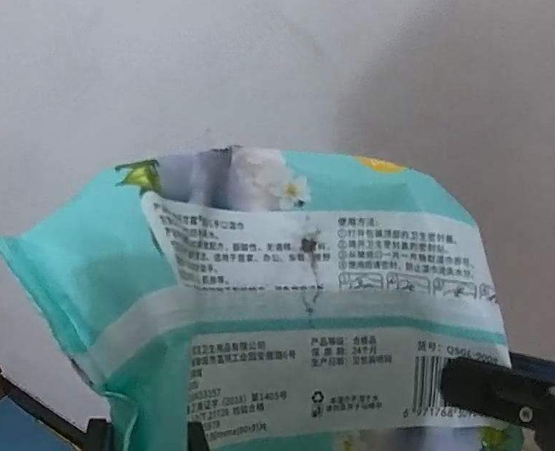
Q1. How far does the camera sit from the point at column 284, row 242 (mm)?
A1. Depth: 144 mm.

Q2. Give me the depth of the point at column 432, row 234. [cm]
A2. About 15.4 cm.

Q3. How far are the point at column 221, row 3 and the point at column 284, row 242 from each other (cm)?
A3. About 29.3 cm apart.

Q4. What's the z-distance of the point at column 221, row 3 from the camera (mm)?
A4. It's 354 mm away.

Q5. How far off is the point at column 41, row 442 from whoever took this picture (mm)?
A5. The depth is 930 mm.

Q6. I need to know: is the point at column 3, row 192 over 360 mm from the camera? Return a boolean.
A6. true

